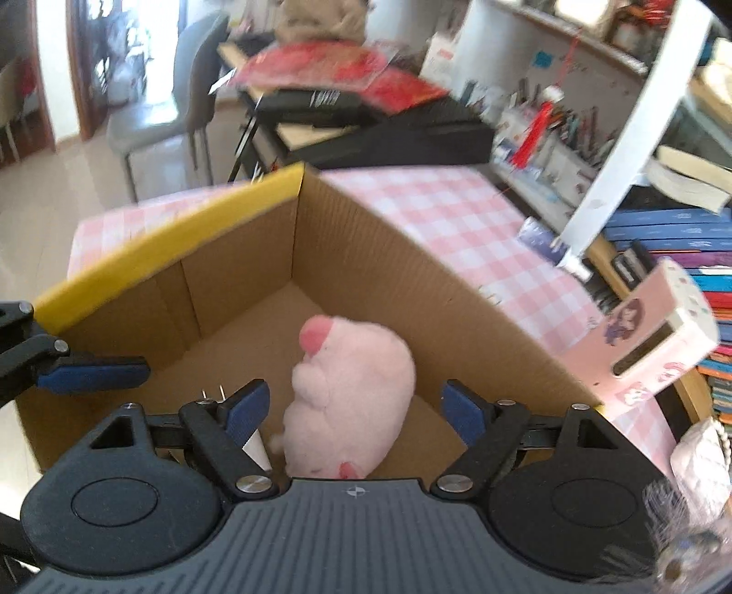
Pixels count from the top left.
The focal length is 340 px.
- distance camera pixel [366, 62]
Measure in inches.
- ~22.6 inches.
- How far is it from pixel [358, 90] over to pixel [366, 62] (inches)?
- ~6.4 inches.
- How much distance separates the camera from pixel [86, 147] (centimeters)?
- ~168.3 centimeters.
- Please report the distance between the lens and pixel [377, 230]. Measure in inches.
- ~7.7 inches.
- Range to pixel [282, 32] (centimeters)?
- ~71.6 centimeters.
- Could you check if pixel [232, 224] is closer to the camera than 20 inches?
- Yep.
